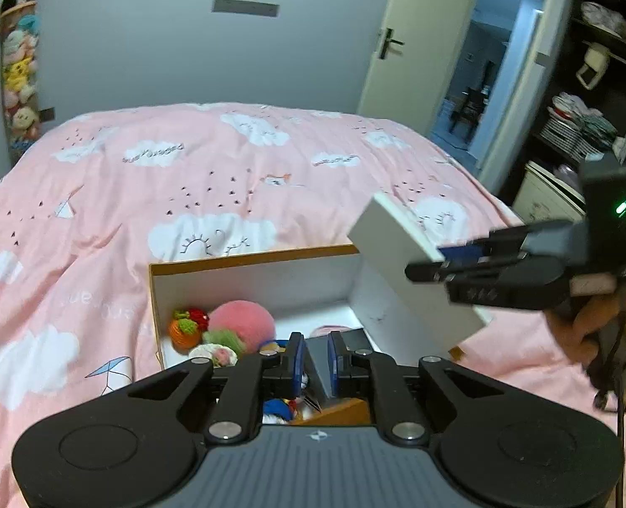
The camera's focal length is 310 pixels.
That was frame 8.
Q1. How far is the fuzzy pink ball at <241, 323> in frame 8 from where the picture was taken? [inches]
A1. approximately 13.5 inches

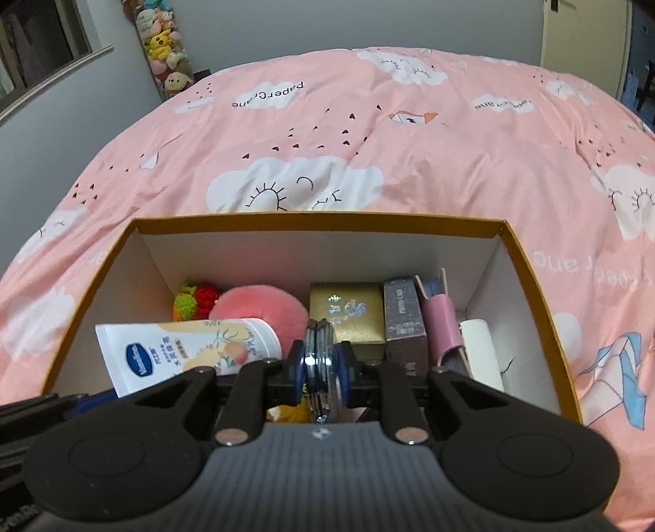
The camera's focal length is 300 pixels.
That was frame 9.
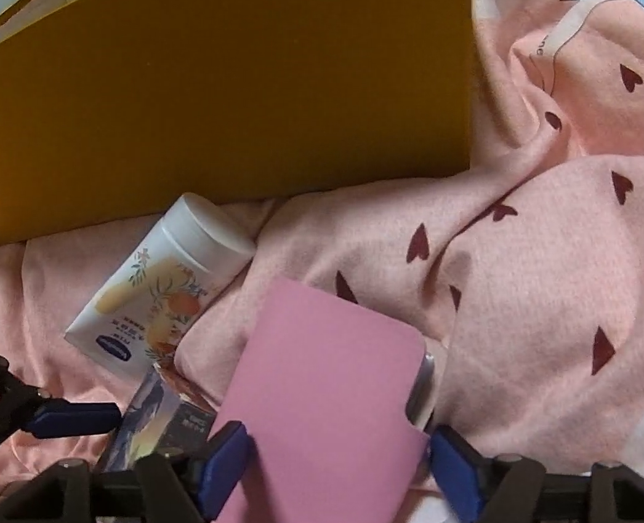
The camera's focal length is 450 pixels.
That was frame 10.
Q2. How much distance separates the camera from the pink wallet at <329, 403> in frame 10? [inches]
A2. approximately 5.1 inches

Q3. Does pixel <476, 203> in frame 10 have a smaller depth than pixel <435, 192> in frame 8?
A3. yes

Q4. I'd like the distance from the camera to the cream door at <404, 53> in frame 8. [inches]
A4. approximately 76.2 inches

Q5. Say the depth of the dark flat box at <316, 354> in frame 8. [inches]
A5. approximately 12.5 inches

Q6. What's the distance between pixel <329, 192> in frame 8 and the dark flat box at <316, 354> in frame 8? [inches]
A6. approximately 15.6 inches

